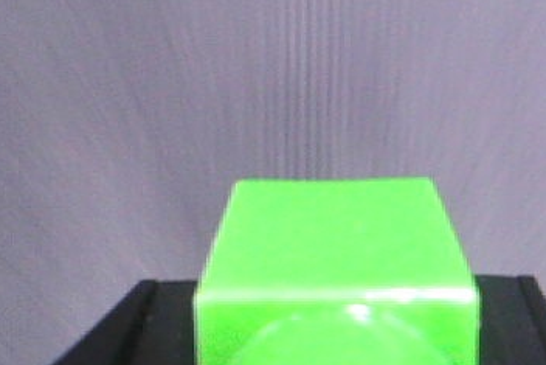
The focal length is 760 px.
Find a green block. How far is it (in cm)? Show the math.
Location: (335, 305)
Edges: (197, 348), (476, 348)
Size in the image = 476 - 197 = 279 px
Actual size ≈ 3.2 cm
Depth = focal length · actual size / size in the image = 760 · 3.2 / 279 = 8.7 cm
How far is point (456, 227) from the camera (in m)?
0.195
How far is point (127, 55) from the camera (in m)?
0.190
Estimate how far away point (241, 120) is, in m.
0.192
